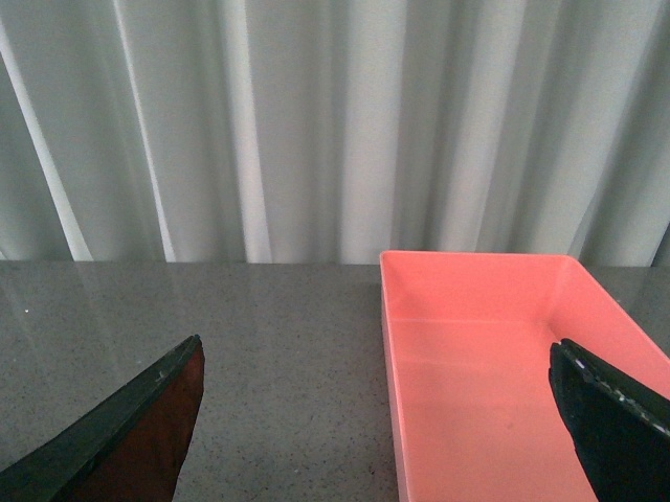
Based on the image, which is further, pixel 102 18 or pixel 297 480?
pixel 102 18

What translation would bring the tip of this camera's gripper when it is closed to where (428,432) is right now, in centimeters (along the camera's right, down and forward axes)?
(8.6, 15.4, 31.4)

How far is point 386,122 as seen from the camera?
58.8 cm

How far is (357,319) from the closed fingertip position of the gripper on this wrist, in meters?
0.48

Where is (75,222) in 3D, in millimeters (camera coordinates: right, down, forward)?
(-420, -55, 670)

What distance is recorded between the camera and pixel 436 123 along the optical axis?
63.4 centimetres

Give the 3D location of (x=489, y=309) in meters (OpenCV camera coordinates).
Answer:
(0.209, 0.072, 0.564)

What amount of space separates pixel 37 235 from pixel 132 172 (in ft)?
0.70

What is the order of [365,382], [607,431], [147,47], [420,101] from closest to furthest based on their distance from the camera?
[607,431] → [365,382] → [147,47] → [420,101]

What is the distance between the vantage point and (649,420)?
71 mm

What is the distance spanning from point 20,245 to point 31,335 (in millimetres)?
258

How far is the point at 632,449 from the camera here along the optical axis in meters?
0.07

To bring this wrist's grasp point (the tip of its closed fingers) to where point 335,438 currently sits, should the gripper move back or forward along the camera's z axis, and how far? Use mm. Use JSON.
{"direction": "forward", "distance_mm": 311}

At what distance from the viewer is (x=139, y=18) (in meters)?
0.52

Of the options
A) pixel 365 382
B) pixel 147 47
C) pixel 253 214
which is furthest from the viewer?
pixel 253 214

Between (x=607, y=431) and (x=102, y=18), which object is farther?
(x=102, y=18)

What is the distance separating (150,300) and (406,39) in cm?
51.2

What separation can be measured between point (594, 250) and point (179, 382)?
0.80 m

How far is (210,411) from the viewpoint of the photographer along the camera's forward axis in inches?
17.35

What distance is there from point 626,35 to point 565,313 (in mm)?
357

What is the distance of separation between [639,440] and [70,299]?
0.71 metres

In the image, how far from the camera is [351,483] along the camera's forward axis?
370mm

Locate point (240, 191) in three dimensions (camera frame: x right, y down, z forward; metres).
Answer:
(-0.152, -0.103, 0.666)

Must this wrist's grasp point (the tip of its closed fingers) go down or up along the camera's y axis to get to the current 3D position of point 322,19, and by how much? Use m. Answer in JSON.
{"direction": "up", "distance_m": 0.340}

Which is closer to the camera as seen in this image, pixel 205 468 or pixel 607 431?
pixel 607 431

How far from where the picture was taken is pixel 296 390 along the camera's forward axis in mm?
466

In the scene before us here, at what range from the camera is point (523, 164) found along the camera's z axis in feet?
2.19
